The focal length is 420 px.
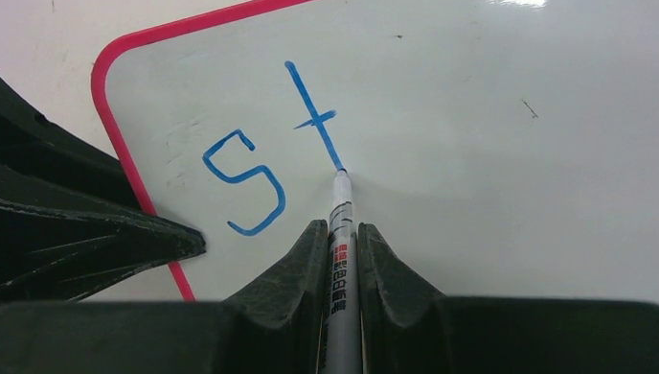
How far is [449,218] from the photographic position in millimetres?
203

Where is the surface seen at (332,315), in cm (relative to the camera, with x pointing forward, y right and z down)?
(10.1, 0.1, 3.1)

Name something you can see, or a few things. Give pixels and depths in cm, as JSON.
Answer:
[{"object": "marker", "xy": [340, 205], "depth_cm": 16.1}]

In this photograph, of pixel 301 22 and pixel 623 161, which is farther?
pixel 623 161

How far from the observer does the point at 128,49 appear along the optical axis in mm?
170

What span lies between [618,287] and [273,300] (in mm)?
216

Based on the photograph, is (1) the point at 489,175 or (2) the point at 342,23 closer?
(2) the point at 342,23

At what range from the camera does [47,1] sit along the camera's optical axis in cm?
43.5

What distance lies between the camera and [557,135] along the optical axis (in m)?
0.187

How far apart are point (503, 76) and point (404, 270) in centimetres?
12.2

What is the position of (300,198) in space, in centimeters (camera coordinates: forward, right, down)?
(19.8, -1.4, 0.5)

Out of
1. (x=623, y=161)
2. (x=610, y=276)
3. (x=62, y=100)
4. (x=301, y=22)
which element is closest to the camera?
(x=301, y=22)

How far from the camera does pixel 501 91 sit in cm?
18.0

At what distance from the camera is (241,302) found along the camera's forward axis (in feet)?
0.258

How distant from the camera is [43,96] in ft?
1.349

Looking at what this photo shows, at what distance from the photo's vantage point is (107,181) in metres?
0.197

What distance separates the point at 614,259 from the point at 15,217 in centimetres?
27.3

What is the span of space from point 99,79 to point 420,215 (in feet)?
0.507
